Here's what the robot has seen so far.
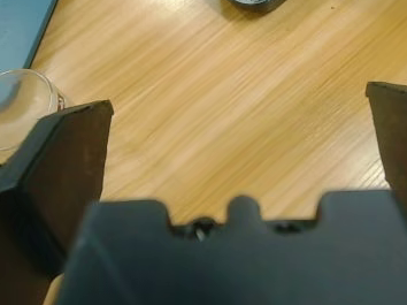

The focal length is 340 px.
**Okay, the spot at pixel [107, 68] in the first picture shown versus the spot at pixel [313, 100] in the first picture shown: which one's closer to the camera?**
spot at pixel [313, 100] in the first picture shown

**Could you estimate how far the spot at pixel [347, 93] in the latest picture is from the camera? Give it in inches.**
12.7

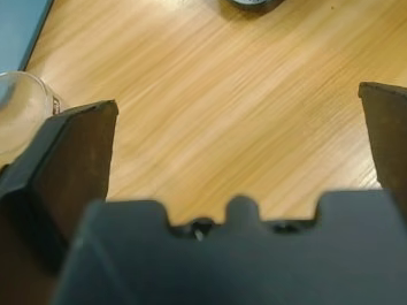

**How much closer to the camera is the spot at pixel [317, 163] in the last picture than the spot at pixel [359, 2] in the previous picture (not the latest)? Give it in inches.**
1.8

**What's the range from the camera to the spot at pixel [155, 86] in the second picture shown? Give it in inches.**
14.2

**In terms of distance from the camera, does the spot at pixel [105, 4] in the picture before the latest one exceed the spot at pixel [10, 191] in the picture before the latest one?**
yes

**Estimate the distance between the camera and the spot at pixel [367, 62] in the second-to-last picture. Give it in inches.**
12.9

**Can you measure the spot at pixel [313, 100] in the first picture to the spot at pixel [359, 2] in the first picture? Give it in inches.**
5.2

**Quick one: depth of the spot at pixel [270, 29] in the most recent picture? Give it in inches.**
14.0

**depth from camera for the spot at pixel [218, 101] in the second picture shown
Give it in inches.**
13.5

